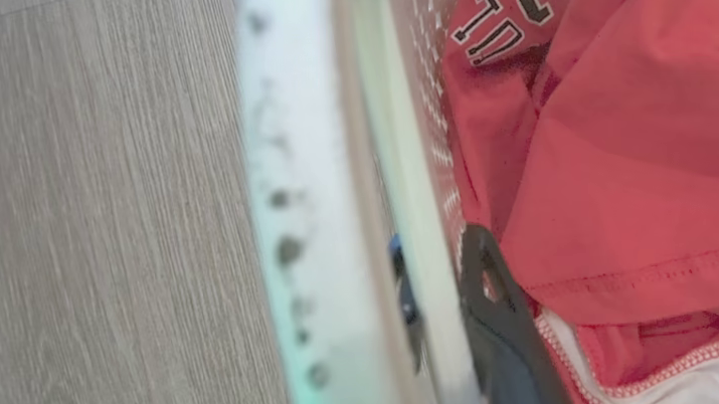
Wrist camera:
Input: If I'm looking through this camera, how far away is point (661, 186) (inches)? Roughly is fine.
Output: 5
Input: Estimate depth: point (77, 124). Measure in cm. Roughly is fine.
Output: 31
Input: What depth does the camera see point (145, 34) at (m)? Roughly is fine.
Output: 0.31
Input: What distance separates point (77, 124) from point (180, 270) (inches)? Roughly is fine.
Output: 4
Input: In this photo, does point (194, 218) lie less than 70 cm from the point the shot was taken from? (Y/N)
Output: Y
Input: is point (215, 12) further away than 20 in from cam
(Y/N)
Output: N
